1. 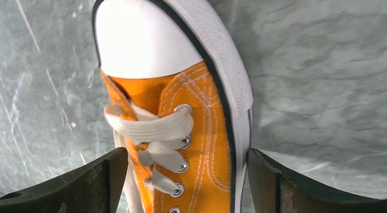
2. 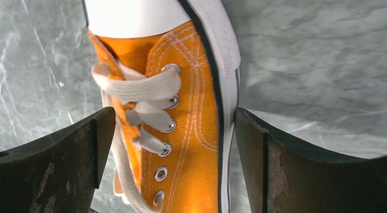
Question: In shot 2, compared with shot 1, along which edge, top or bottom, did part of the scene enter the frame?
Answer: bottom

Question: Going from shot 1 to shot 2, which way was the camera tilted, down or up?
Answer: down

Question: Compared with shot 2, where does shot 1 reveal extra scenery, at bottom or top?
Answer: top

